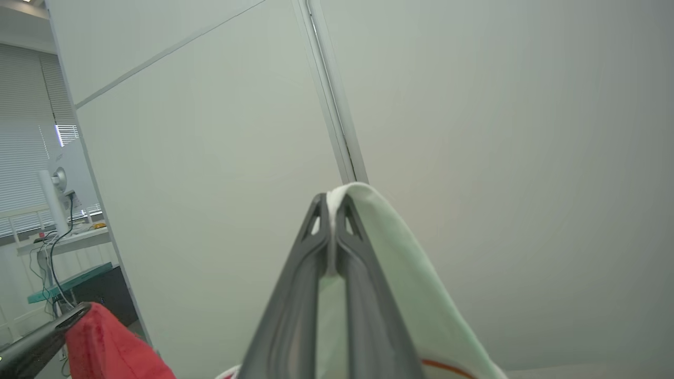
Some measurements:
How much distance separates the camera from the surface at column 491, row 336, in millimetres?
=> I'd estimate 647 millimetres.
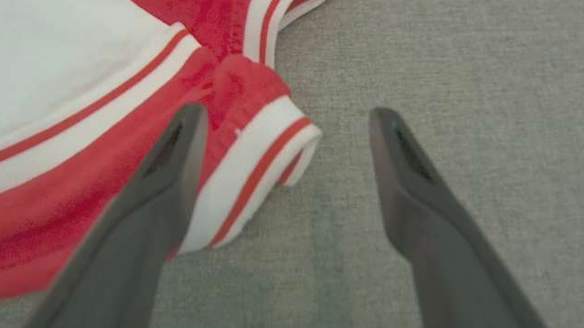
How much distance separates the camera from the striped cuff seen at column 259, row 153, in millimetres?
=> I'd estimate 143 millimetres.
